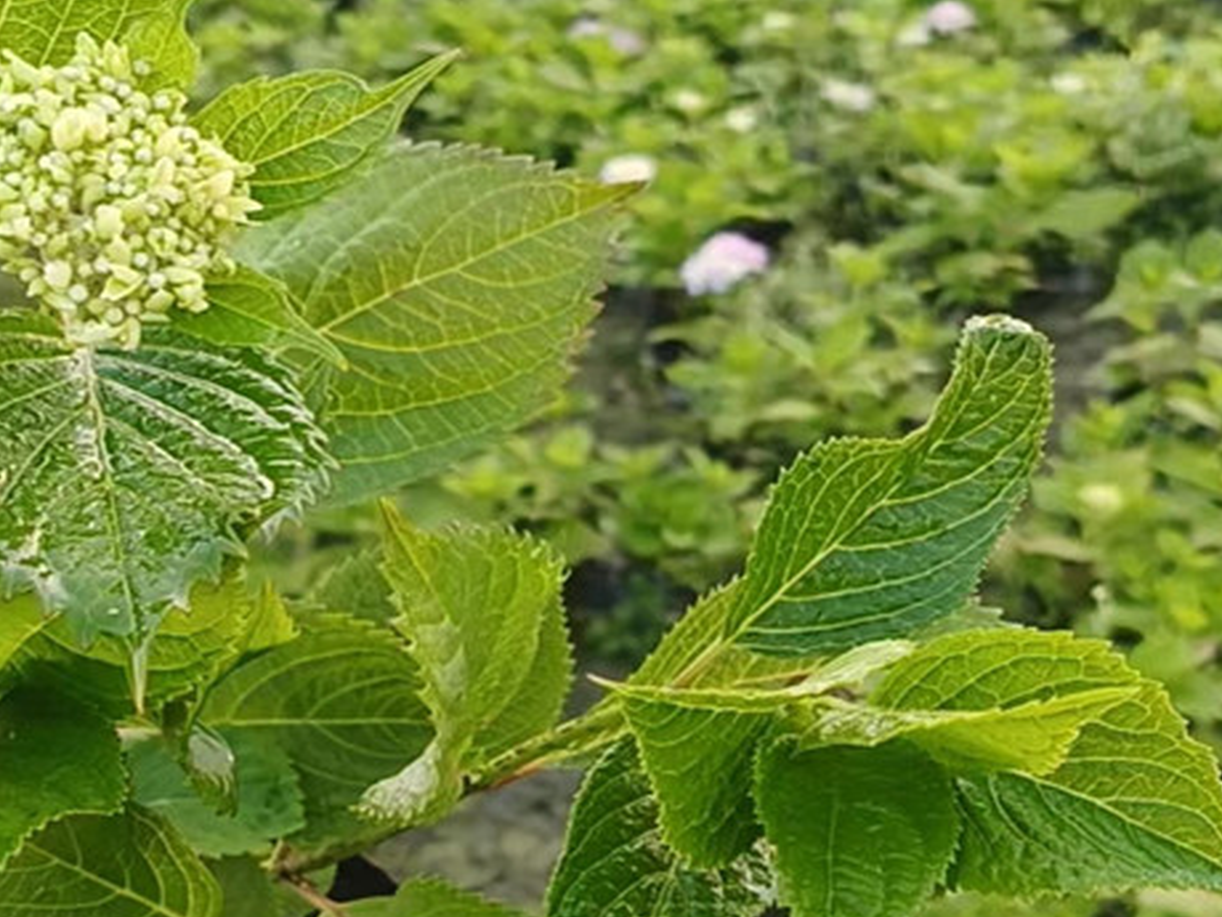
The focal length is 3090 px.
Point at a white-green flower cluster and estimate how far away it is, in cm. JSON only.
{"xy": [99, 192], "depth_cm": 63.6}
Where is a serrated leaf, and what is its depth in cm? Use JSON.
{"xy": [102, 463], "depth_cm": 63.8}
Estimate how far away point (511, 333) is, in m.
0.753
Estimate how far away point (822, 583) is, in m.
0.695
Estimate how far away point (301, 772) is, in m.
0.816
